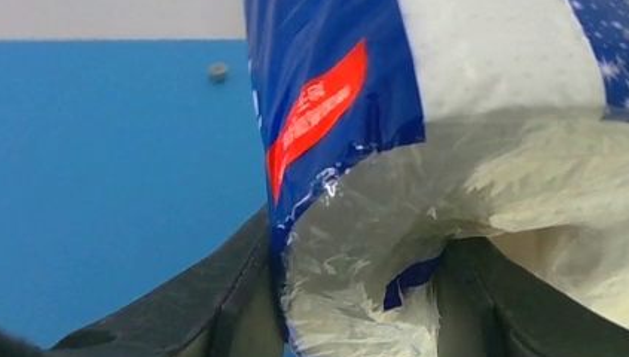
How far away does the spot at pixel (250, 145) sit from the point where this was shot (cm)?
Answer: 29.3 cm
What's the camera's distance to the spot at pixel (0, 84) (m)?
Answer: 0.296 m
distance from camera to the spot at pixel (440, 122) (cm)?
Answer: 9.4 cm
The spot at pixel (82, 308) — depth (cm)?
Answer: 22.2 cm
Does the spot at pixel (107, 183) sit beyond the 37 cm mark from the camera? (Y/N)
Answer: N
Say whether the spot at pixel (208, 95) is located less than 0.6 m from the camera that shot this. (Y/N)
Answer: Y
